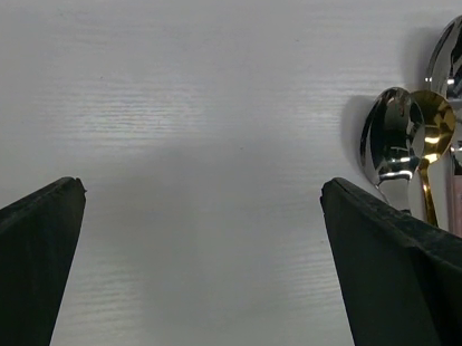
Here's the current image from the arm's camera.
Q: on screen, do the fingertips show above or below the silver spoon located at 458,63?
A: Below.
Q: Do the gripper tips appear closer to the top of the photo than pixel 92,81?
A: Nope.
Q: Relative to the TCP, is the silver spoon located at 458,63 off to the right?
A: Yep.
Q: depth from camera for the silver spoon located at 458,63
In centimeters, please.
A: Roughly 24.9 centimetres.
